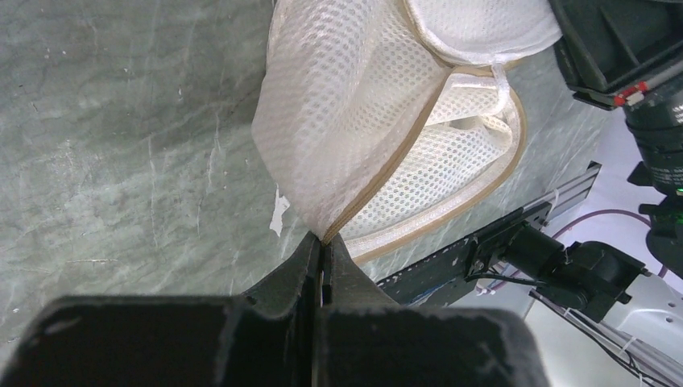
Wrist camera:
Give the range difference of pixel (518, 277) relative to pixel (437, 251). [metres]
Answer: Pixel (518, 277) is farther by 0.12 m.
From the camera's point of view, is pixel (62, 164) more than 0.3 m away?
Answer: no
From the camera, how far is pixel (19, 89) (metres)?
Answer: The depth is 0.13 m.
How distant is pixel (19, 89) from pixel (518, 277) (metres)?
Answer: About 0.58 m, straight-line.
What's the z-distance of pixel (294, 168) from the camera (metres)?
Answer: 0.14 m from the camera.
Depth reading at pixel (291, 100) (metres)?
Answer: Looks like 0.15 m.
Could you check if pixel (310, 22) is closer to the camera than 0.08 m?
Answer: no
